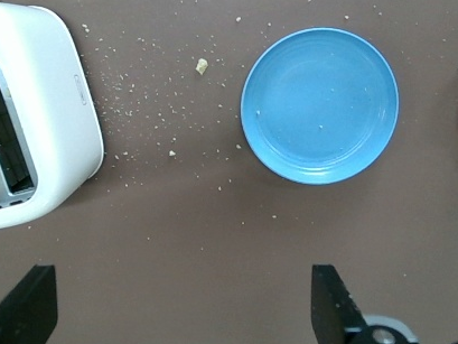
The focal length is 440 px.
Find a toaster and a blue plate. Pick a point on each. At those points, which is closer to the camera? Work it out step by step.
Toaster: at (9, 59), depth ≈ 40.2 cm
Blue plate: at (319, 96), depth ≈ 55.7 cm
Depths: 40.2 < 55.7
Closer to the camera: toaster
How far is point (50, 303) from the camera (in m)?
0.146
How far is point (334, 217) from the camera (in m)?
0.588
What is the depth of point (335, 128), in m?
0.563
